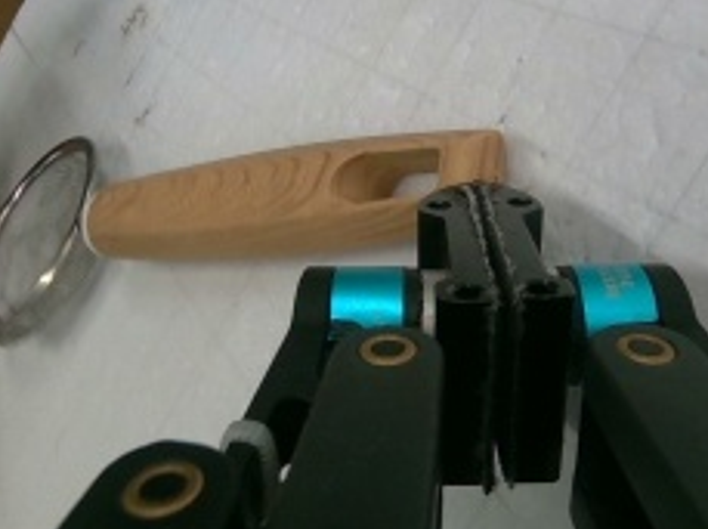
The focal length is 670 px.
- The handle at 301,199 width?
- 1.9 centimetres
